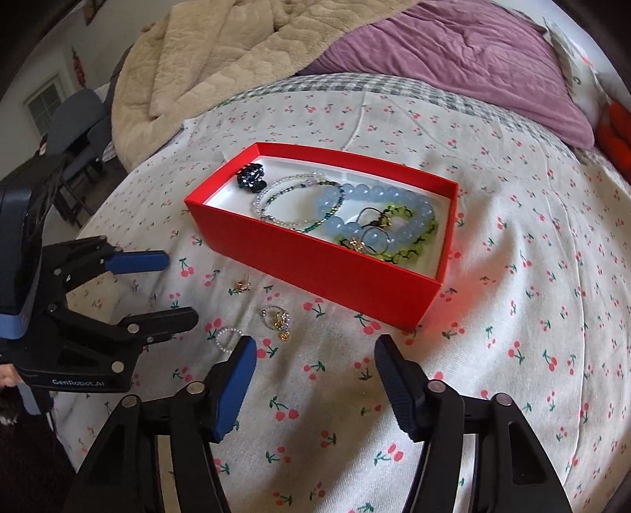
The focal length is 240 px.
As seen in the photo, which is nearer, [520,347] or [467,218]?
[520,347]

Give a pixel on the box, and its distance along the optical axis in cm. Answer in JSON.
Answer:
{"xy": [335, 272], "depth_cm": 13.2}

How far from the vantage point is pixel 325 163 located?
184mm

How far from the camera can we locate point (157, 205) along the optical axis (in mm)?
257

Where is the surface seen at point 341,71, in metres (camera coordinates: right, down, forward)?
(0.061, -0.501, 0.432)

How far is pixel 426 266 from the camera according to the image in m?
0.125

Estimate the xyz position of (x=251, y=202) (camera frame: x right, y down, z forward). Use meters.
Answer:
(-0.051, -0.058, 0.179)

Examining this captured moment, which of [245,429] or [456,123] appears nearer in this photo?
[245,429]

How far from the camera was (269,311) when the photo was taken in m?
0.162

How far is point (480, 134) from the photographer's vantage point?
23.5 centimetres

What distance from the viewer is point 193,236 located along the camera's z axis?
20.5 cm

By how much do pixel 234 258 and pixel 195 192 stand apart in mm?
63

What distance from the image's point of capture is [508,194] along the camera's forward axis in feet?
0.573

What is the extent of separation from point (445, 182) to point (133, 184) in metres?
0.518

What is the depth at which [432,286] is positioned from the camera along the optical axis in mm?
102

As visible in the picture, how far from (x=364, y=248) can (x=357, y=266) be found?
21mm

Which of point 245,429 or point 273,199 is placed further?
point 273,199

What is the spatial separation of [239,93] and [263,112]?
18.2 centimetres
